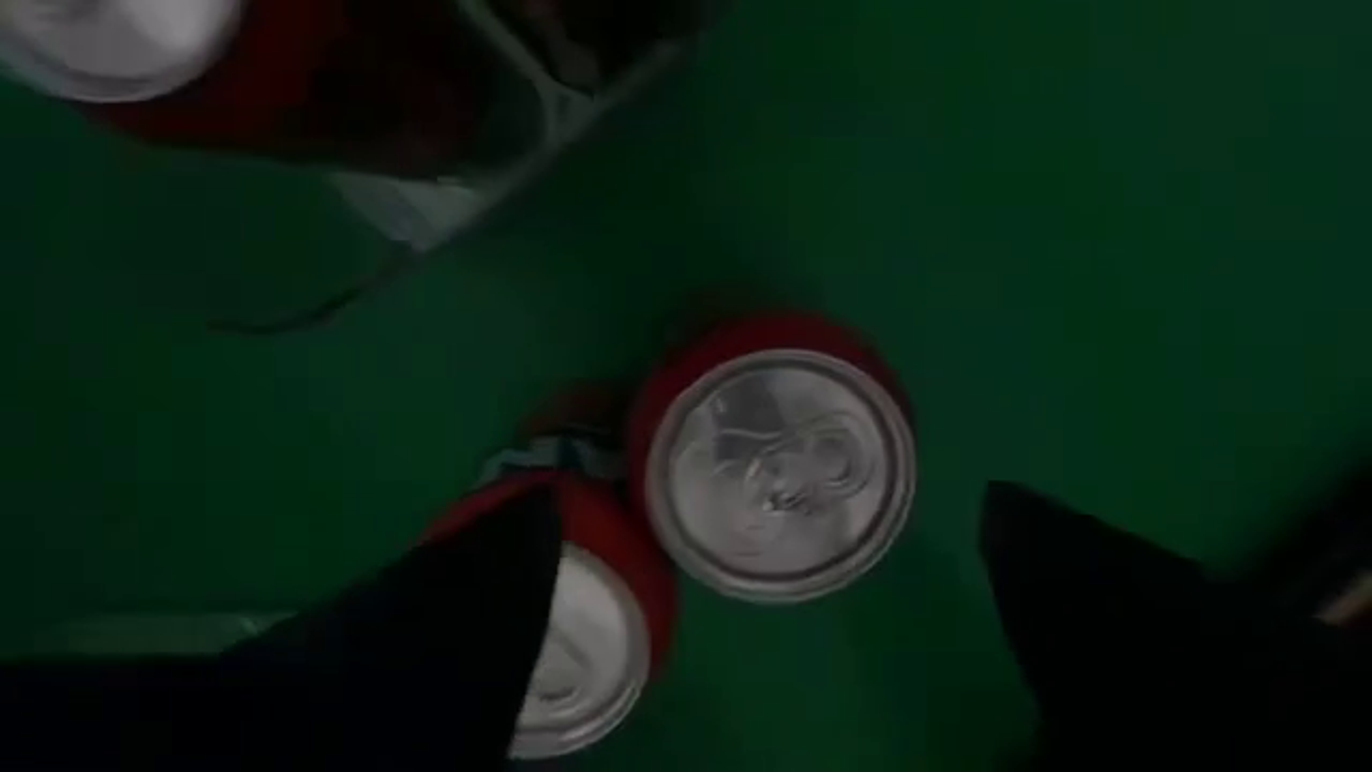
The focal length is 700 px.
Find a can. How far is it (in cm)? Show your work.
Pixel: (768, 438)
Edges: (700, 339), (855, 579)
Size in pixels = sqrt((855 - 700)**2 + (579 - 339)**2) = 286 px
True size ~ 6.1 cm
Depth = focal length * true size / size in pixels = 700 * 6.1 / 286 = 14.9 cm
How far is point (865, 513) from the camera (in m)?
0.147
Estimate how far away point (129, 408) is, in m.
0.266
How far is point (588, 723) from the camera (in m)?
0.155
